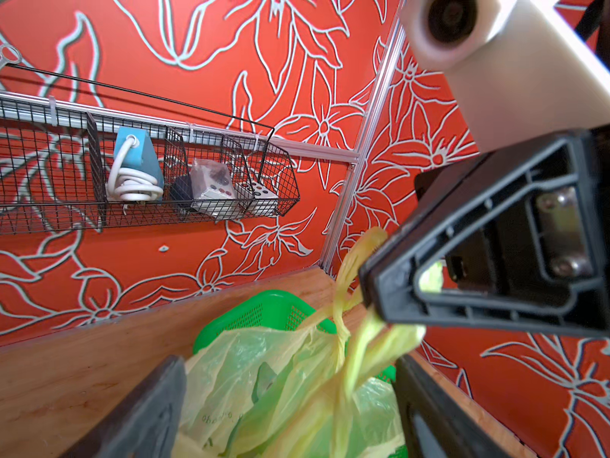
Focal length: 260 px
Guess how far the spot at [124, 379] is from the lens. Close to 0.435 meters.
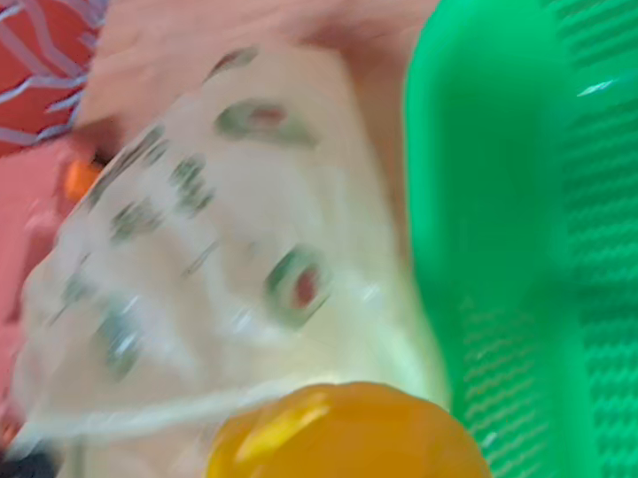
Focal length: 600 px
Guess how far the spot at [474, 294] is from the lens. Close to 0.277 meters.
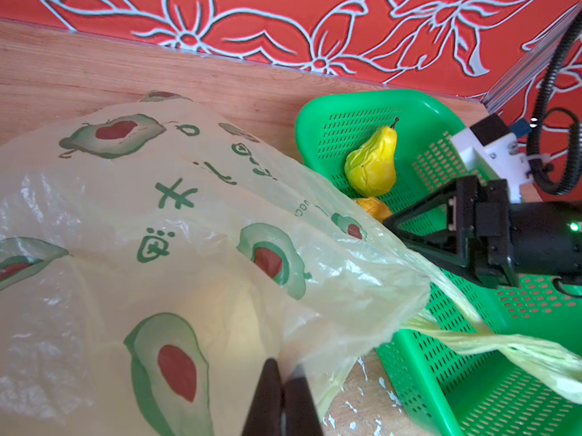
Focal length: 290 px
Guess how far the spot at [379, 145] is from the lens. Close to 0.363 meters.
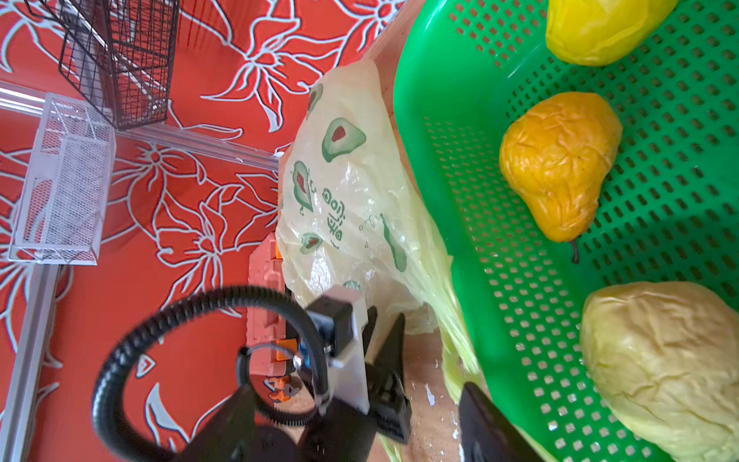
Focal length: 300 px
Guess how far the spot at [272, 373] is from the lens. Close to 0.550 meters.
